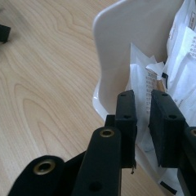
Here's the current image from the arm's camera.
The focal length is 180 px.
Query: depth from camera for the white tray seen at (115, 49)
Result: 11.6 cm
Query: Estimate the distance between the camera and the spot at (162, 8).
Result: 11.5 cm
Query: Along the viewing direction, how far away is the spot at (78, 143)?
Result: 17.6 cm
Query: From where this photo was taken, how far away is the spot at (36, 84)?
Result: 22.7 cm
